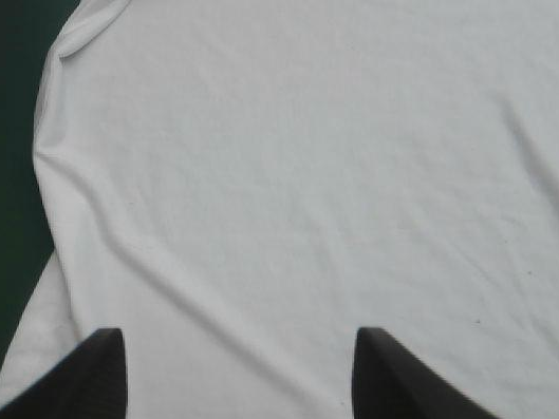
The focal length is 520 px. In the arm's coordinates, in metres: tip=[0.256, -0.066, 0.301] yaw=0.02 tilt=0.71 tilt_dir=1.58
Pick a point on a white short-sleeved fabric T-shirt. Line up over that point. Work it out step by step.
White short-sleeved fabric T-shirt: at (275, 176)
Going straight down, the gripper lands at: (243, 398)
Gap right in the image ≈ 0.028 m
Gap up in the image ≈ 0.154 m
Image right, in the arm's axes = (cos(yaw), sin(yaw)) = (cos(0.02), sin(0.02)) = (1.000, 0.020)
Image up, in the arm's axes = (-sin(yaw), cos(yaw)) = (-0.020, 1.000)
Move = gap right × image right + gap up × image up = 0.028 × (1.000, 0.020) + 0.154 × (-0.020, 1.000) = (0.025, 0.155) m
Target = tip + move = (0.256, -0.066) + (0.025, 0.155) = (0.281, 0.089) m
Distance to move = √(0.025² + 0.155²) = 0.157 m
Lined up to begin with (within 0.02 m)? 0.157 ≥ 0.02, so no
